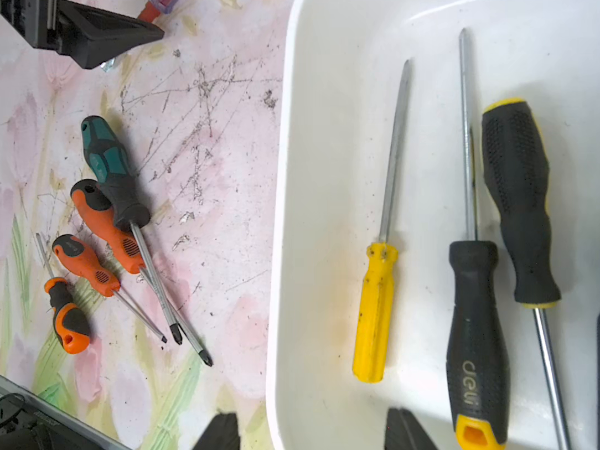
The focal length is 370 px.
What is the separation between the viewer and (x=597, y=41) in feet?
0.525

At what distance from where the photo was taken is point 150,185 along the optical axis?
327mm

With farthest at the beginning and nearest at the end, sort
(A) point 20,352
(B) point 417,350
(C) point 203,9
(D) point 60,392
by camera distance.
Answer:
(A) point 20,352 → (D) point 60,392 → (C) point 203,9 → (B) point 417,350

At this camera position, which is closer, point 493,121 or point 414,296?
point 493,121

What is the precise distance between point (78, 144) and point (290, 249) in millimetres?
329

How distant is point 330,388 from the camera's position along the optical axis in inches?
7.93

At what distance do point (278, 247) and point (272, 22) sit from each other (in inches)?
6.66

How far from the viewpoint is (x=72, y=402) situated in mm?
382

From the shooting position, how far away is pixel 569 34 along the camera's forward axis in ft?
0.542

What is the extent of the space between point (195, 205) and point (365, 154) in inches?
5.81

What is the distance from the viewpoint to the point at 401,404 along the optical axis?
0.204 meters

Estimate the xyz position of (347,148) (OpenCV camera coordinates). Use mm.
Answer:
(27, -40, 209)

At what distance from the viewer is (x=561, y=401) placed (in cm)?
16.0

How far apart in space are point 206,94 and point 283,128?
151 mm

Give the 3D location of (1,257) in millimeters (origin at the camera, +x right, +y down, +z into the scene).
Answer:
(-381, 38, 483)

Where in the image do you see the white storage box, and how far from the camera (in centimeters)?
(299,181), 17.6 centimeters

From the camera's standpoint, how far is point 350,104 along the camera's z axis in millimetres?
210

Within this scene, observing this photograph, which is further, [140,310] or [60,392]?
[60,392]
